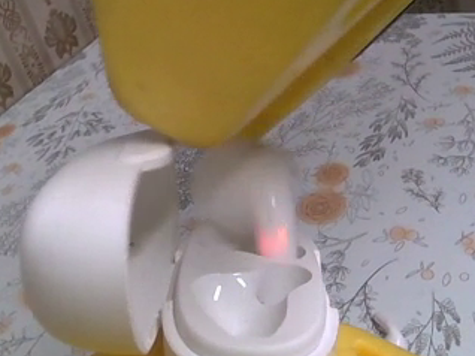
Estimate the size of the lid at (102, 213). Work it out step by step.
Actual span: about 2.4 cm
Opposite edges: (84, 347), (113, 139)
Span in the image = sqrt((113 - 84)^2 + (347 - 139)^2) = 210 px
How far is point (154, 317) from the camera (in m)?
0.07
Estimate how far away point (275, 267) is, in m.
0.07
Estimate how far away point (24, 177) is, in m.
0.59
